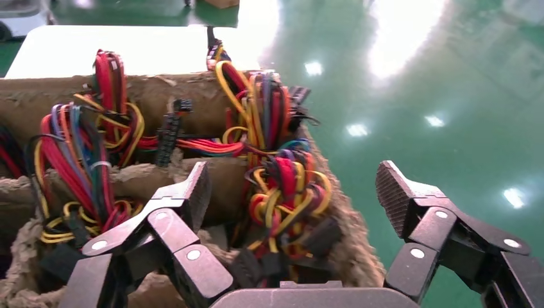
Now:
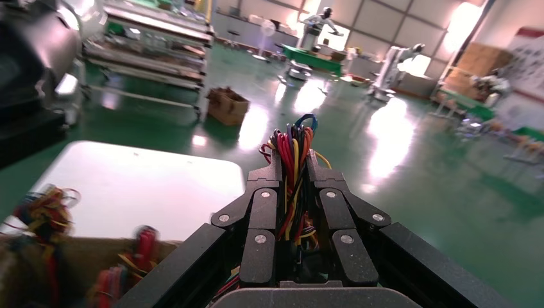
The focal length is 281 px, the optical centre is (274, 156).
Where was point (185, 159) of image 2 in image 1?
[174, 30]
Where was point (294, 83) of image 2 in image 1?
out of view
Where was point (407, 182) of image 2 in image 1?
[431, 47]
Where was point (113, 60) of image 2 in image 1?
out of view
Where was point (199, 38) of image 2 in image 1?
out of view
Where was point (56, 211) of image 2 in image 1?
out of view
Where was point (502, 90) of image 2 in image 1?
out of view
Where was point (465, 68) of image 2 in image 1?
out of view
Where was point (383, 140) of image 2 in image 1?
[402, 2]
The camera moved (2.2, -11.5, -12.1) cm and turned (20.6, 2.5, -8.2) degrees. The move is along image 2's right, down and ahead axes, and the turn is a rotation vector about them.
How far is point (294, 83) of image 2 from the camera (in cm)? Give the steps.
Same point in image 1: out of view, so can't triangulate
Depth by eye ≈ 555.6 cm
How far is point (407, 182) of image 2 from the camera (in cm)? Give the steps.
Same point in image 1: (431, 47)
Lens distortion: small
With the camera's turn undone = (431, 47) rotated by (-20.6, -2.5, 8.2) degrees = (413, 174)
Parallax in y = 174 − 182 = -8 px, too small to triangulate
Depth by eye ≈ 337.1 cm
